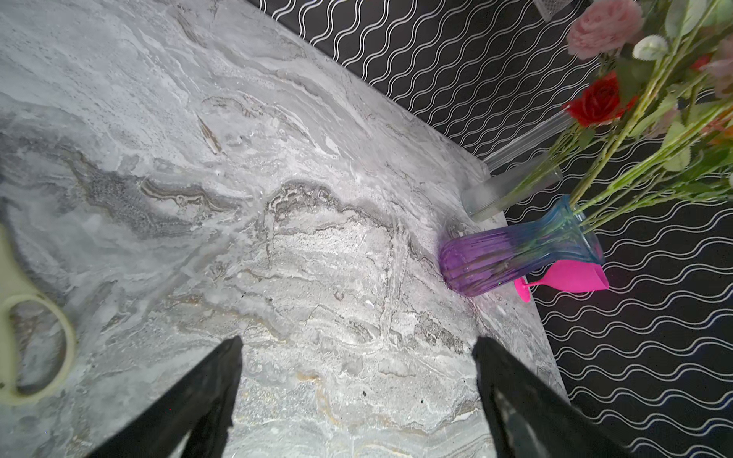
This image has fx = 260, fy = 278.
Left or right: which way must the jaws travel to line up with the vase at (485, 260)? Tell me briefly.
Answer:
From what I can see, right.
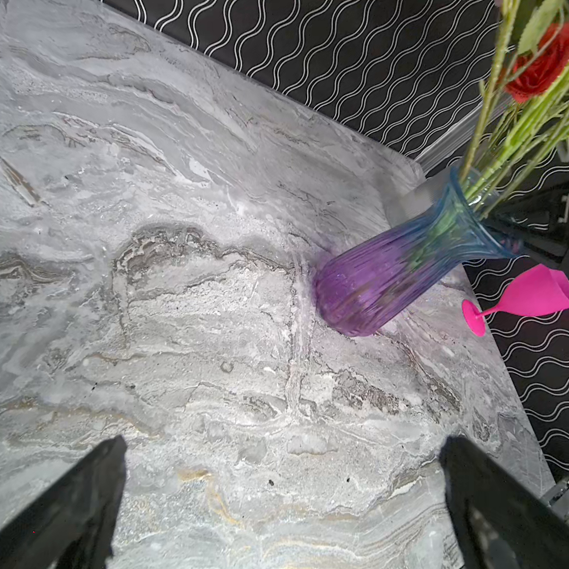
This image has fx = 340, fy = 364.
Left or right: which way must the jaws travel to line up with the vase at (446, 244)? Tell me briefly.
Answer:
From what I can see, right.
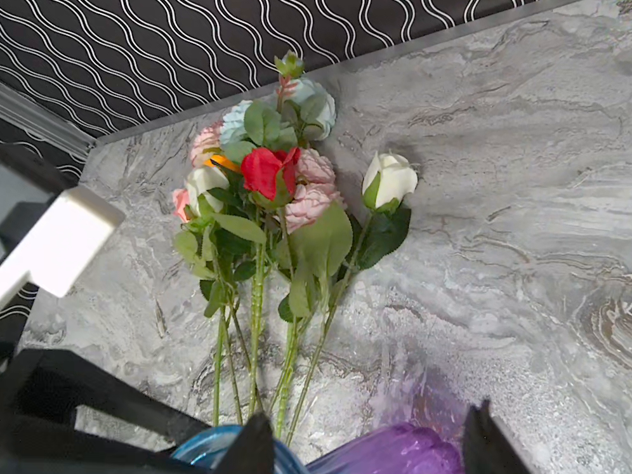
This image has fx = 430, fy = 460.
Left or right: which way must the jaws travel to line up with the white rose at (391, 178)? Tell me briefly.
Answer:
From what I can see, right.
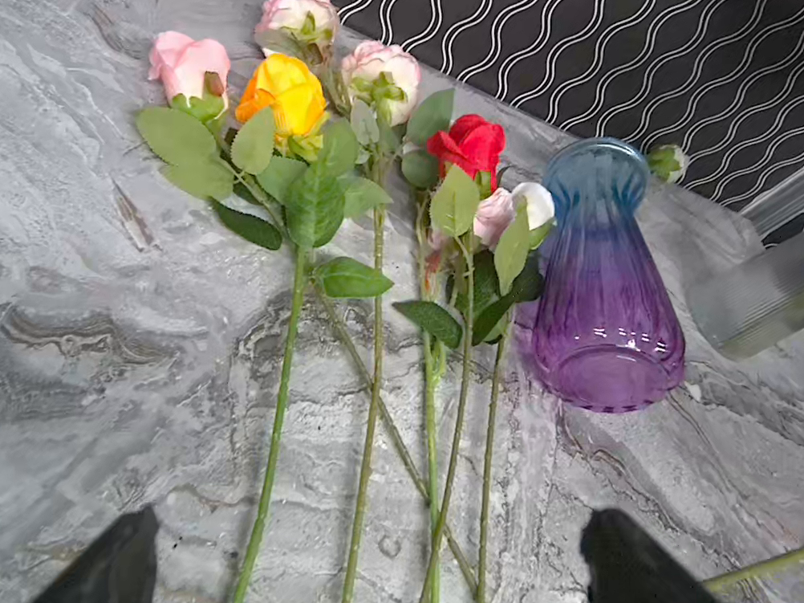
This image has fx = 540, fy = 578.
Left or right: which way must the jaws travel to line up with the blue-to-purple vase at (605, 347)? Tell me briefly.
Answer:
From what I can see, right.
